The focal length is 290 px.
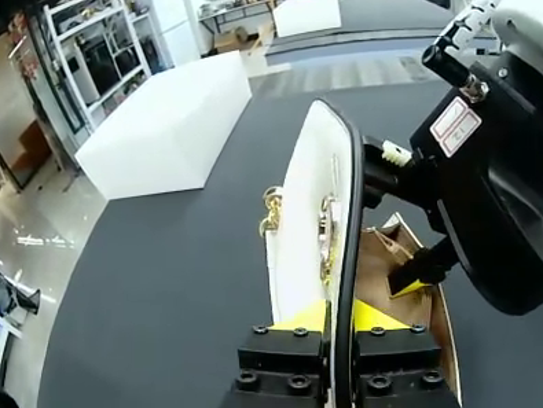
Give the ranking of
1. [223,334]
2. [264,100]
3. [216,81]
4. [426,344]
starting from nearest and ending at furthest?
[426,344]
[223,334]
[216,81]
[264,100]

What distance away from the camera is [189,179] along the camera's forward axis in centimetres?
54.6

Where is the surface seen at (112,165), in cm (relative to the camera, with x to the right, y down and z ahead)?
(-35.1, -7.8, 56.0)

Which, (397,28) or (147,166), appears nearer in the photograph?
(147,166)

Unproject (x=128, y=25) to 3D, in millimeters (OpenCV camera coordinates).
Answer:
(-2118, -2342, 3088)

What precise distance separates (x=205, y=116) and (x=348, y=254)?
0.528 m

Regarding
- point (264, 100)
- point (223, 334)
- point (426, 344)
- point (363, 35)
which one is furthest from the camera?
point (363, 35)

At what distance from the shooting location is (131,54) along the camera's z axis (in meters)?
3.317

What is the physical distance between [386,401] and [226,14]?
18.883ft

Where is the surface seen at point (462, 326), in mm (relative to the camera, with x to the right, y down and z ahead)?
(196, 136, 242)

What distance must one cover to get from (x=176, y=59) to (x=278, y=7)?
342.8 cm

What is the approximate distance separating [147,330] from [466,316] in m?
0.412

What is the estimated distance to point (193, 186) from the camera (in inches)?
21.82

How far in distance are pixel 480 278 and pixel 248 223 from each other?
0.378 m

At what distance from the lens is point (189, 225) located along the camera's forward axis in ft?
1.602

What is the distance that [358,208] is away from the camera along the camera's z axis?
10.4 centimetres

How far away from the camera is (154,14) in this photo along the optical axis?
3.473 m

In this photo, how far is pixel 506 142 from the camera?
91 mm

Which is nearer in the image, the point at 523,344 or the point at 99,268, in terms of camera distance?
the point at 523,344

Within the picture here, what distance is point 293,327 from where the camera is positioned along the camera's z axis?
95mm

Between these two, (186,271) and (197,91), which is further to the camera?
(197,91)

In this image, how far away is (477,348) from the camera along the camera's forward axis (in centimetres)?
21.8

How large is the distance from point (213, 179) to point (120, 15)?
4062 mm
